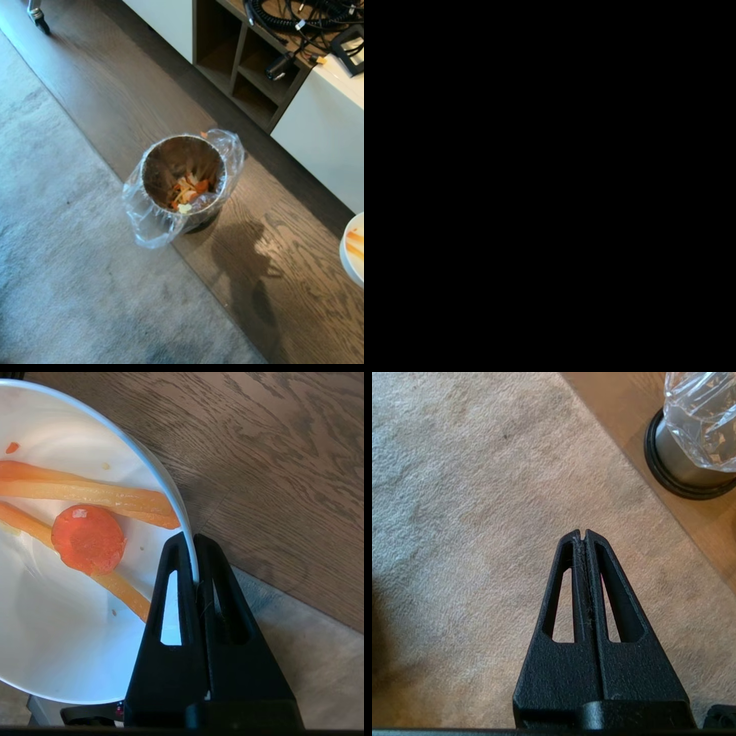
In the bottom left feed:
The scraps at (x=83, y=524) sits 0.135m from the camera.
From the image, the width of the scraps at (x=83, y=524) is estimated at 0.032m.
